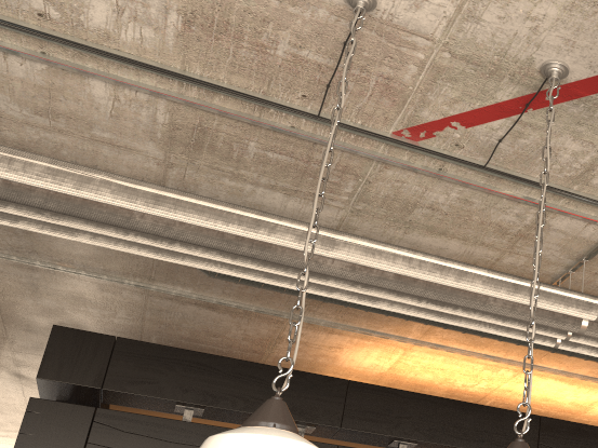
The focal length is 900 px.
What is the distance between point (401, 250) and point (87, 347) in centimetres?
210

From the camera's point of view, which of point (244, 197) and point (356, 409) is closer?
point (244, 197)

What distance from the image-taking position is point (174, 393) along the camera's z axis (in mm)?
5190

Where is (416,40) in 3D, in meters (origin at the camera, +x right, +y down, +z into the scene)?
(0.38, -0.61, 3.10)

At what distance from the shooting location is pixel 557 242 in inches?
163

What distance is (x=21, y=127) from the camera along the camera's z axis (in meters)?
4.19

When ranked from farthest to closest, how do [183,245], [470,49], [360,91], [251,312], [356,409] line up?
[251,312], [356,409], [183,245], [360,91], [470,49]

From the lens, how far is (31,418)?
5.04 metres

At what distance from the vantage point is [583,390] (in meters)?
5.99

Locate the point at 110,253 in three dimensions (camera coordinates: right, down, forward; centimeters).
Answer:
(-91, 16, 520)

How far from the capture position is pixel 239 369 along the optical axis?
5.30m

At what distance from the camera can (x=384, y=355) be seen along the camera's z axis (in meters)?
5.98

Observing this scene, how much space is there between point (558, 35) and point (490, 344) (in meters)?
2.96

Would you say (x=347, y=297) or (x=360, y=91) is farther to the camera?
(x=347, y=297)

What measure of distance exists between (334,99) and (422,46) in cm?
50

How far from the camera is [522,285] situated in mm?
3825

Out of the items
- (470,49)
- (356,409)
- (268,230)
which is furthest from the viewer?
(356,409)

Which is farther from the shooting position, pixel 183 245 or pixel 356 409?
pixel 356 409

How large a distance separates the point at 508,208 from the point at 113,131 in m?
1.61

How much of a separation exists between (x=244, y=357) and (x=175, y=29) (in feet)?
11.3

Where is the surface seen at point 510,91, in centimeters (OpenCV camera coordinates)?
(73, -48, 321)

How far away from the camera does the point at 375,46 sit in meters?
3.18

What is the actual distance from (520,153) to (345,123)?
68cm
